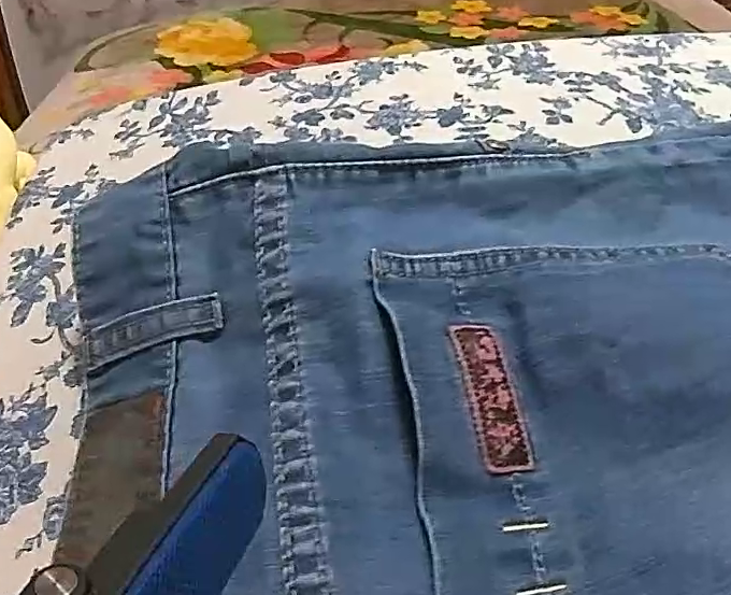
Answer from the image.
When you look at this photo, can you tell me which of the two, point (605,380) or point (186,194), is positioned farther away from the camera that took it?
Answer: Point (186,194).
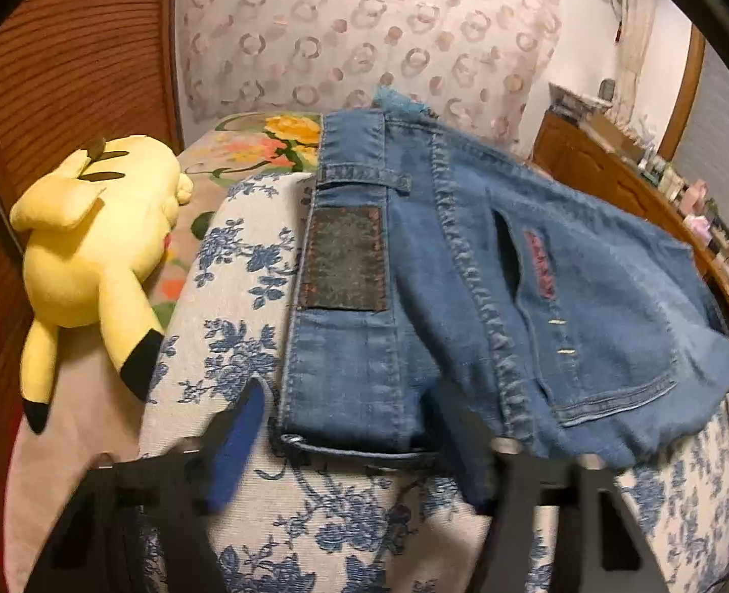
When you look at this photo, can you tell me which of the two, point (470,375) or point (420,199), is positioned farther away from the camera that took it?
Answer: Point (420,199).
